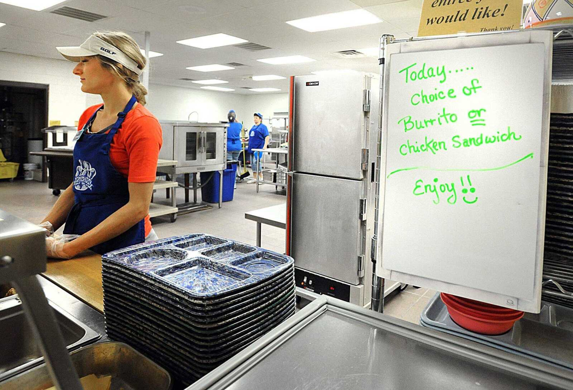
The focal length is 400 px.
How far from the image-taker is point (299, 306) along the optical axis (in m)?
3.28

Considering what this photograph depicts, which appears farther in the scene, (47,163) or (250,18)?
(47,163)

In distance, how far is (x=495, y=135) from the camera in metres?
0.78

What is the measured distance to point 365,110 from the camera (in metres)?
2.65

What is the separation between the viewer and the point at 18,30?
6938 mm

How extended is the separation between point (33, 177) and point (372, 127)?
391 inches

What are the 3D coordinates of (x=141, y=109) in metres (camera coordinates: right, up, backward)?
(-0.59, 0.35, -1.61)

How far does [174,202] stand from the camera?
601 cm

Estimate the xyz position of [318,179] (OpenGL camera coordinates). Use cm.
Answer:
(23, 11, -294)

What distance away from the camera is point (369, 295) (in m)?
3.03

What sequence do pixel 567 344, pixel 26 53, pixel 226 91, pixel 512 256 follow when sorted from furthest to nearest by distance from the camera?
pixel 226 91 > pixel 26 53 > pixel 567 344 > pixel 512 256

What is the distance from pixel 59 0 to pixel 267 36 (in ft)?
10.0

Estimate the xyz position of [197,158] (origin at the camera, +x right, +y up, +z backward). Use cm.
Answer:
(-148, 60, -659)

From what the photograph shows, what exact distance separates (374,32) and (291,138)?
13.3ft

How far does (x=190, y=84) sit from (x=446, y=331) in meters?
14.8

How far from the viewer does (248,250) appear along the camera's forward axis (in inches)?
42.9

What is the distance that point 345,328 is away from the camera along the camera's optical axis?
883 millimetres

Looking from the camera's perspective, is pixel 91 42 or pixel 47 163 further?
pixel 47 163

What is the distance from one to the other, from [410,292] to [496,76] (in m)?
3.18

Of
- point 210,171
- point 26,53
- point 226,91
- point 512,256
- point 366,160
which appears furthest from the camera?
point 226,91

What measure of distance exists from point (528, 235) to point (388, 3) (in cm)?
472

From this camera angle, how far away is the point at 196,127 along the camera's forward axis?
21.4 ft
